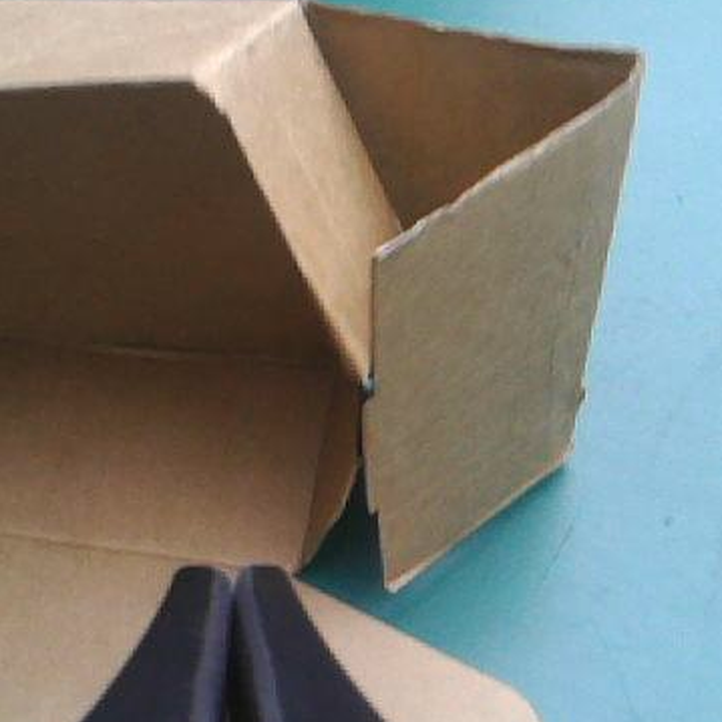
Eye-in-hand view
With respect to the gripper, is the box at (17, 300) located on the left or on the right?
left
Looking down the gripper's axis, how far ahead of the tips is the box at (17, 300)? Roughly is fine.
0.32 m
